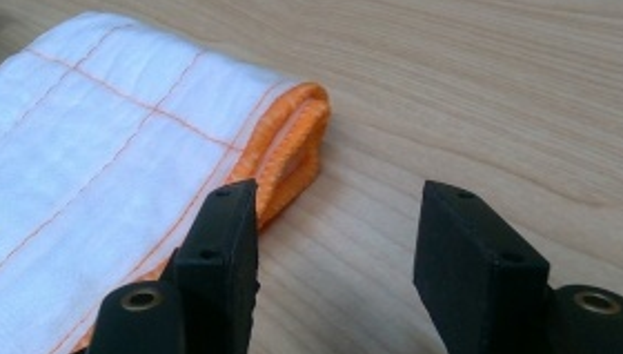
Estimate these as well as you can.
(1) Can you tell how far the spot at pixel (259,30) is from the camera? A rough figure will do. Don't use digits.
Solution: Twenty-one centimetres
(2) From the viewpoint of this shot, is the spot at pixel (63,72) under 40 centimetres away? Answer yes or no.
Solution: Yes
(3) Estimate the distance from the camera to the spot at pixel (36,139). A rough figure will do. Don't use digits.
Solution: Sixteen centimetres
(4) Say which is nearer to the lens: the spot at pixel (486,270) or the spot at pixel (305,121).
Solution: The spot at pixel (486,270)
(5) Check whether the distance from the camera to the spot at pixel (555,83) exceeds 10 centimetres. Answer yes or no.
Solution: Yes
